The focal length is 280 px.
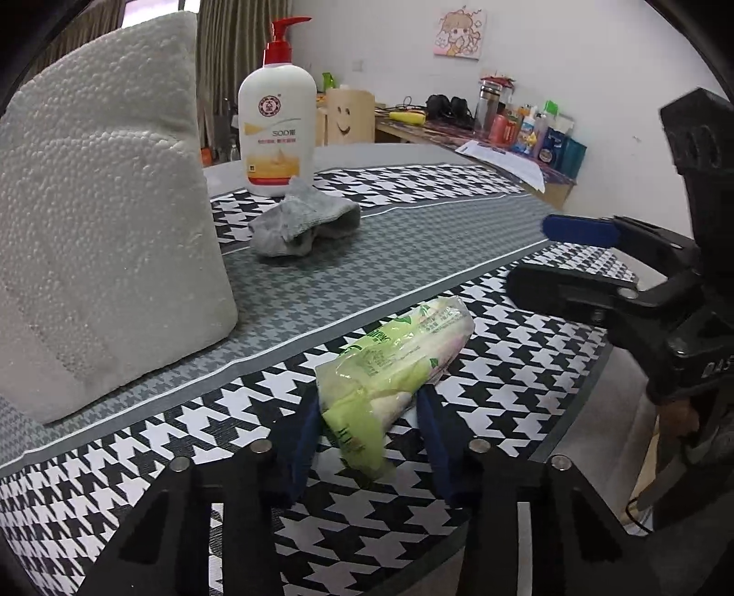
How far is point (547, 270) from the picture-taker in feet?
0.276

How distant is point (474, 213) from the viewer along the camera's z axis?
290 mm

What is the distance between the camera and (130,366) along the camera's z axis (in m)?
0.106

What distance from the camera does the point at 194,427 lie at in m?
0.108

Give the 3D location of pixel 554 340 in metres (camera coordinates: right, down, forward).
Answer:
(0.133, 0.015, 0.171)

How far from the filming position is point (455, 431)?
0.084 metres

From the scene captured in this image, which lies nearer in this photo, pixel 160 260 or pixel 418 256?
pixel 160 260

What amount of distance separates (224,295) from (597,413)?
9.12 inches

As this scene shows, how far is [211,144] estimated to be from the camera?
2267mm

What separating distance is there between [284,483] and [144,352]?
10.4 cm

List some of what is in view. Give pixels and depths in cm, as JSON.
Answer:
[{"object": "green packet", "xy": [395, 362], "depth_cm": 10.4}, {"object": "table", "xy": [413, 257], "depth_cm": 21.3}]

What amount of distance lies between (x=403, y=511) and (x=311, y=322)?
0.362ft

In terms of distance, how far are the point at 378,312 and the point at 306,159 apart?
185 millimetres

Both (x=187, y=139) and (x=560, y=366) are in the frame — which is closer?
(x=187, y=139)

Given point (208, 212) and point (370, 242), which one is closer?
point (208, 212)

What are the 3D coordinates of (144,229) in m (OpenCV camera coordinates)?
(-0.084, -0.033, 0.076)

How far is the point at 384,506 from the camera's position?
0.321ft

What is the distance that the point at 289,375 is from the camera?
13.5cm
